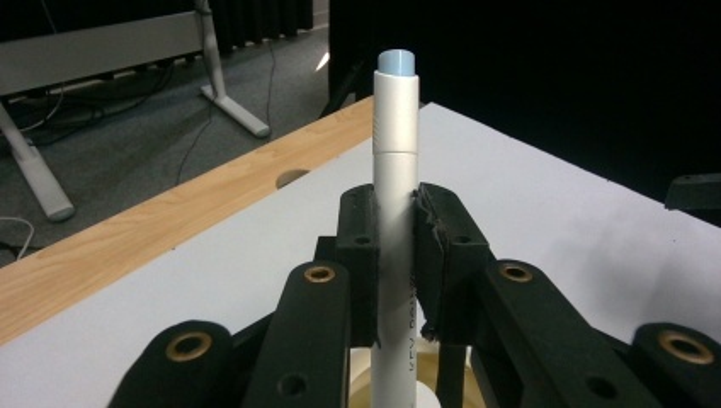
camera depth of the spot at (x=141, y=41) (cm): 141.8
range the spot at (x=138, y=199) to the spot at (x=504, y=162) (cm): 123.7
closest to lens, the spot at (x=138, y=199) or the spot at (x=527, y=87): spot at (x=527, y=87)
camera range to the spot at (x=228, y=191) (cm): 40.6
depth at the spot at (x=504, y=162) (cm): 44.8
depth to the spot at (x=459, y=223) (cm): 8.3
